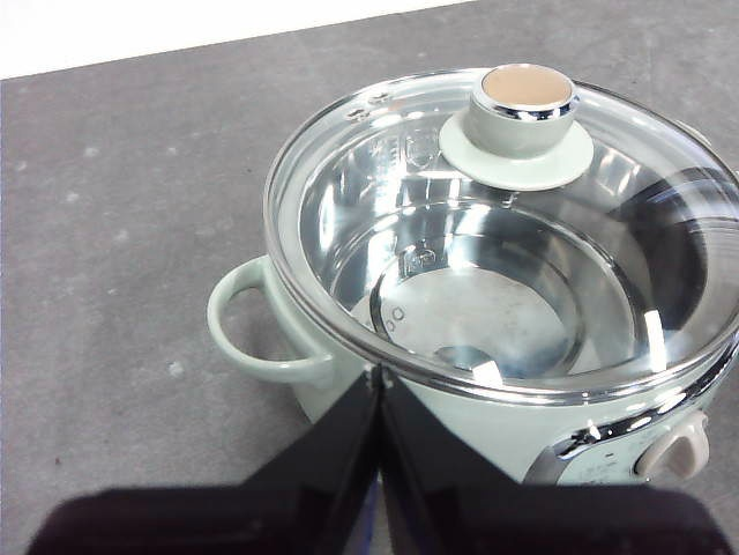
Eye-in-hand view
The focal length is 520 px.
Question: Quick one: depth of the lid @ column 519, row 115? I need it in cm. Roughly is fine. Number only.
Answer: 22

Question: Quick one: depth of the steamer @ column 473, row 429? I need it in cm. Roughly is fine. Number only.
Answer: 20

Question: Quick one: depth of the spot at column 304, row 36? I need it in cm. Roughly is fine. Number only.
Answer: 72

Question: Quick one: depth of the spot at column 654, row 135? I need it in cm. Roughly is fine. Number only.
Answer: 31

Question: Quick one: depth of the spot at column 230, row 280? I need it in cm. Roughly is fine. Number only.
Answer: 25

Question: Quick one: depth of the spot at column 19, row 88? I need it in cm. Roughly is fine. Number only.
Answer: 63

